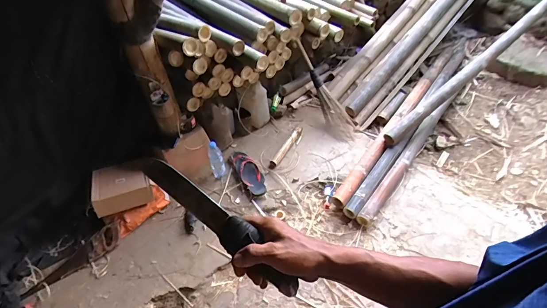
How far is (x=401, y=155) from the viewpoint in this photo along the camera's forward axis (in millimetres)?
1762

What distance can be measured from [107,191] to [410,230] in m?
1.37

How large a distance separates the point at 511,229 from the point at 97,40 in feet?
6.59

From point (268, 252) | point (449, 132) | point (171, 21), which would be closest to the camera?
point (268, 252)

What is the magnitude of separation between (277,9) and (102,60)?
0.81 m

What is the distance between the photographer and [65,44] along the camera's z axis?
1.37m

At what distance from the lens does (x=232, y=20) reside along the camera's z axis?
5.182 ft

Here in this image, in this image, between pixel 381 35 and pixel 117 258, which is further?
pixel 381 35

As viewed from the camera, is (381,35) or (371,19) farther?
(381,35)

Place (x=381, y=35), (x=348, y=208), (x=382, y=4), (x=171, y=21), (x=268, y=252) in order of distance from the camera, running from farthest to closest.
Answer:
1. (x=382, y=4)
2. (x=381, y=35)
3. (x=348, y=208)
4. (x=171, y=21)
5. (x=268, y=252)

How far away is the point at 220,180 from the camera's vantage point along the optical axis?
1.78 metres

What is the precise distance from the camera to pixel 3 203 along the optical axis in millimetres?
1523

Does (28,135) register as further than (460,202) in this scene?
No

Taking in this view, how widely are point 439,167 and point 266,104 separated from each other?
1.00 metres

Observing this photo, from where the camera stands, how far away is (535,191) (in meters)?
1.68

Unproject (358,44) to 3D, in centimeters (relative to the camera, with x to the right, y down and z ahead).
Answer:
(56.4, -72.6, 224.8)

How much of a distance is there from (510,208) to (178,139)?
1.62 meters

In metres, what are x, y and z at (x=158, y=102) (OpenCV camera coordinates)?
(-0.504, -0.226, 1.490)

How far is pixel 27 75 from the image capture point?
1.37 m

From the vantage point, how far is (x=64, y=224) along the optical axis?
1.67 meters

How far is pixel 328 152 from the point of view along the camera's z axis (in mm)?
1881

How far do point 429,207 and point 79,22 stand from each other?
172.8 cm

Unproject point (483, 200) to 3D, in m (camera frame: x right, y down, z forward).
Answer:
(1.020, 0.226, 1.644)
